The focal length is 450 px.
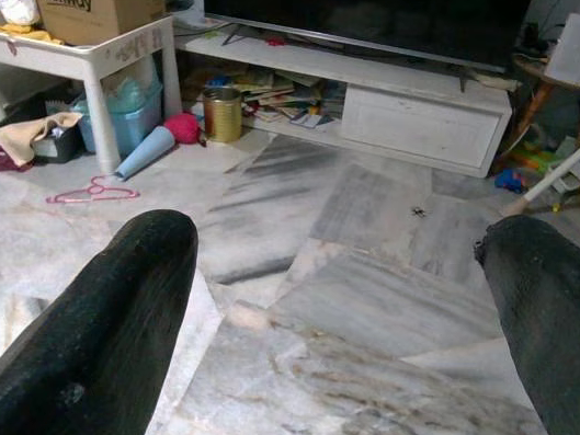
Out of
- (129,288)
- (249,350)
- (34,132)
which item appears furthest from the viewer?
(34,132)

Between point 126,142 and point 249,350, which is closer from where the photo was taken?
point 249,350

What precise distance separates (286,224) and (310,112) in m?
0.670

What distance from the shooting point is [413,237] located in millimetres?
1273

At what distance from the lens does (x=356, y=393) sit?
34.83 inches

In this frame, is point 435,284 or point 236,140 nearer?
point 435,284

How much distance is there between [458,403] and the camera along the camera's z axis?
879mm

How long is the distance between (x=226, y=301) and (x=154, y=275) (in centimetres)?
99.5

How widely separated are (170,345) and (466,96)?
154.6cm

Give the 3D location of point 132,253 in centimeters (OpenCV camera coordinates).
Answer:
(-2.7, 0.6, 7.8)

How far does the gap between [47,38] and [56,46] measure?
0.737 ft

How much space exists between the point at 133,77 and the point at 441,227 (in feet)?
3.444

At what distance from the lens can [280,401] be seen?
86.5 centimetres

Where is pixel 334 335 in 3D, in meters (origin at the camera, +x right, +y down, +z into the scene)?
(0.100, 0.261, 0.988)

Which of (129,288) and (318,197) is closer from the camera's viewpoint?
(129,288)

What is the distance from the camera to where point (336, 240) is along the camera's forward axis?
123.8 cm

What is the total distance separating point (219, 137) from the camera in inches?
63.82

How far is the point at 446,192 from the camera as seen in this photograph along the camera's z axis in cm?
146.3

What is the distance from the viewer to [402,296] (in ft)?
3.578

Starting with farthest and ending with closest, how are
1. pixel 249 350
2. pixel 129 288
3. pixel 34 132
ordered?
pixel 34 132 → pixel 249 350 → pixel 129 288

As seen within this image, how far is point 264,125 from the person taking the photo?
172.1 cm

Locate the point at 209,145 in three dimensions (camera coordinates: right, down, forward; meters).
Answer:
(-0.283, -0.257, 1.608)

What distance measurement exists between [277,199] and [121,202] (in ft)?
1.490
